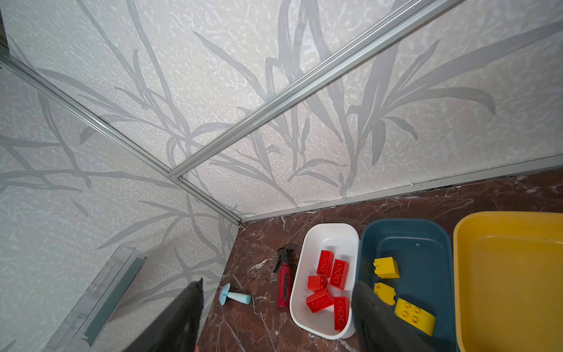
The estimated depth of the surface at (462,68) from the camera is 34.1 cm.
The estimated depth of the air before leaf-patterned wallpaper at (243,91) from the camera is 48.6 cm.
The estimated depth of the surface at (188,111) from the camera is 58.7 cm.
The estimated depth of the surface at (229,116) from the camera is 55.7 cm.
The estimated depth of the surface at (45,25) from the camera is 49.7 cm.
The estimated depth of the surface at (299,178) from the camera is 68.3 cm.
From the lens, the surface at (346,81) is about 40.9 cm away.
